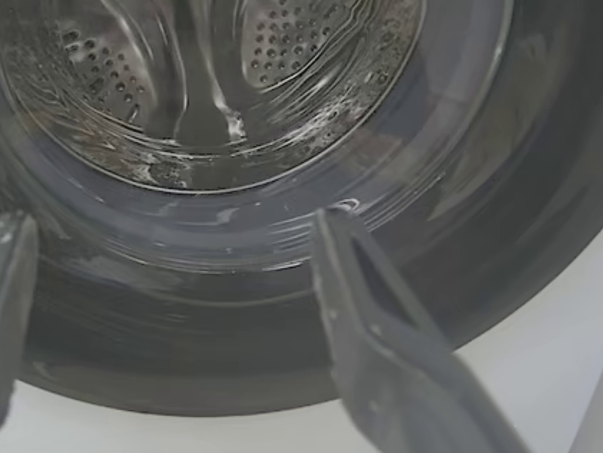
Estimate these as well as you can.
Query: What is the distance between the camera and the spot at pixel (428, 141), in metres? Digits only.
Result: 0.466
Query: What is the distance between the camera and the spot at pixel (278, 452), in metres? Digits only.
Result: 0.569
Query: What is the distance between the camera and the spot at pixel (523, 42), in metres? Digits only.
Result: 0.409
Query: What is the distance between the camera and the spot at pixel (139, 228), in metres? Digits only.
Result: 0.458
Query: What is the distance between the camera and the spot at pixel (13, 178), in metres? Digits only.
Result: 0.398
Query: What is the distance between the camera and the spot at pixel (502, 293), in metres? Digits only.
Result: 0.476
